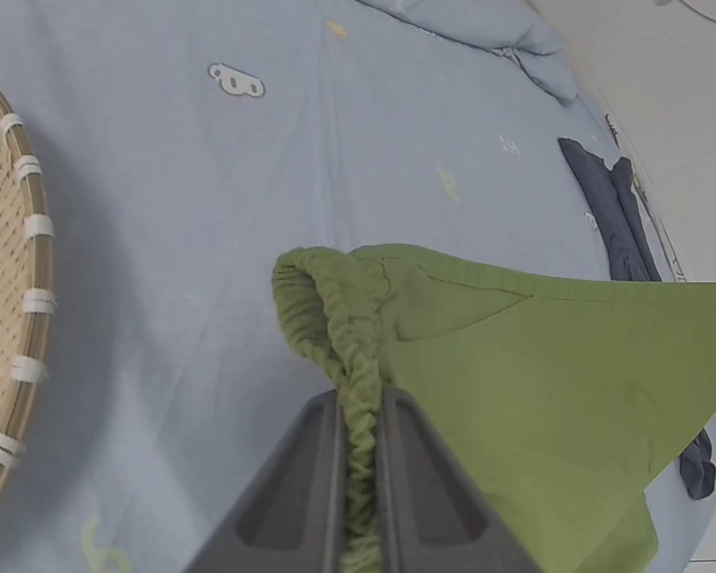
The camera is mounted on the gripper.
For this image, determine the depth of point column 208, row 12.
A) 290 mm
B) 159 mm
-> A
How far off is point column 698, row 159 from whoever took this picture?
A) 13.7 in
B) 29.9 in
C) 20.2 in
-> B
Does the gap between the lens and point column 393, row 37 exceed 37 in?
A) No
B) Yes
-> A
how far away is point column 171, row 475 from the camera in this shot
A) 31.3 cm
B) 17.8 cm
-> B
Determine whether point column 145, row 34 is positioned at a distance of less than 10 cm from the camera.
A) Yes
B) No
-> B
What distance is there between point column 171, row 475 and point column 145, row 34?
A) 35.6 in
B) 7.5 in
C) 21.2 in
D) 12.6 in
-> D
